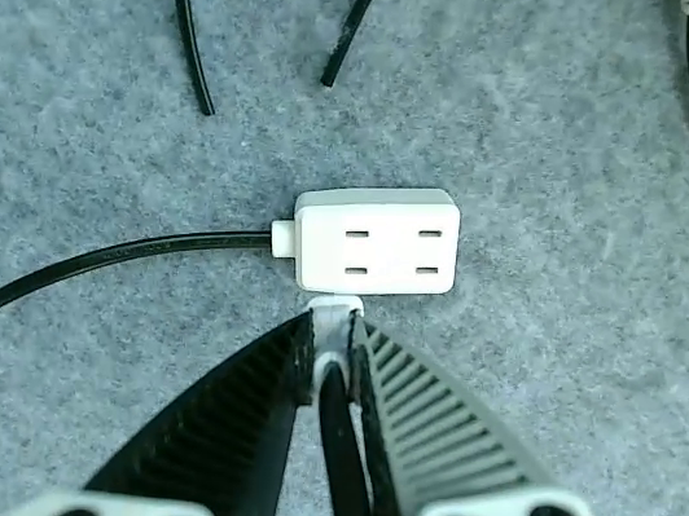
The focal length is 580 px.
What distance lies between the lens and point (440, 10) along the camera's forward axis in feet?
0.559

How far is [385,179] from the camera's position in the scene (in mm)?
189

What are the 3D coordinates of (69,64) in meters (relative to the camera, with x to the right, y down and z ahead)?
(-0.079, -0.056, 0.168)

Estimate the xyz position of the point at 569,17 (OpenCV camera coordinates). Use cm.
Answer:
(6.6, -7.1, 17.4)

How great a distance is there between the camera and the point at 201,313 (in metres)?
0.203

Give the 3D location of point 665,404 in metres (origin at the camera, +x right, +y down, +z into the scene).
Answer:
(0.128, 0.059, 0.235)

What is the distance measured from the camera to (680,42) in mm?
179

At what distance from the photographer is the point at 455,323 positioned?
0.699 feet

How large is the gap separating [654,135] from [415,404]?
0.467 feet

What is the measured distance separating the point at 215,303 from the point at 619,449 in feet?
0.575

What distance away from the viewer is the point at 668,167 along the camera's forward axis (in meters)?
0.195

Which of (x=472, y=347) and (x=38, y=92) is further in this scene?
(x=472, y=347)

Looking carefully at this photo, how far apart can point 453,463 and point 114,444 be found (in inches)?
6.90

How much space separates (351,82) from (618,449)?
18.5cm

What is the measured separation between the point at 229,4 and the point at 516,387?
0.550 ft

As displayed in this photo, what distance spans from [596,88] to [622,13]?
2.2 centimetres

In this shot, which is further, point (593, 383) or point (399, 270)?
point (593, 383)

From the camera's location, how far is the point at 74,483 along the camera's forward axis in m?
0.229

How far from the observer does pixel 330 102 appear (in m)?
0.178

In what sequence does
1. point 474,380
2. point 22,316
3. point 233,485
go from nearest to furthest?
point 233,485 < point 22,316 < point 474,380

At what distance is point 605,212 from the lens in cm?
20.0

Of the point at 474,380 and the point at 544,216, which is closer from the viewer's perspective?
the point at 544,216

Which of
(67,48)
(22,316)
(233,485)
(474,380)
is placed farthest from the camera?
(474,380)
